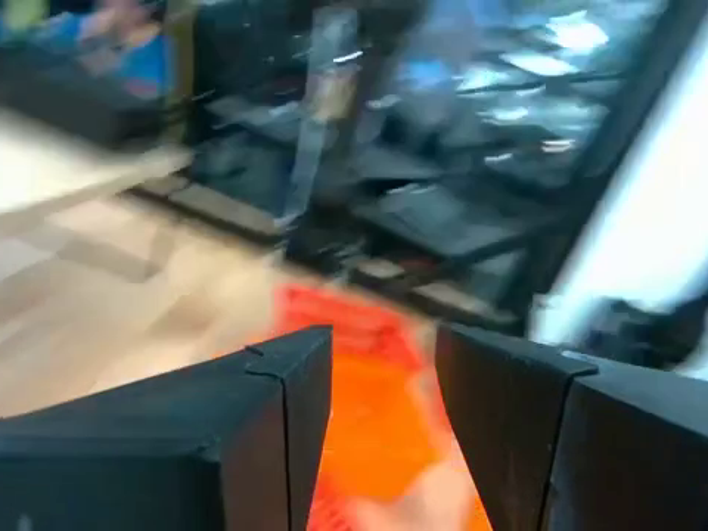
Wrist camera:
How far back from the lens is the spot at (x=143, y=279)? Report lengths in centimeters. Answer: Roughly 55.1 cm from the viewpoint.
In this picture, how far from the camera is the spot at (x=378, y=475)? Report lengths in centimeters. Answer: It's 35.8 cm away.
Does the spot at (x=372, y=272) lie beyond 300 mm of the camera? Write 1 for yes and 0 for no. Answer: 1
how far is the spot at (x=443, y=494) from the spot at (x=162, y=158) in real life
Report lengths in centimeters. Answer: Best guess: 41.3 cm.
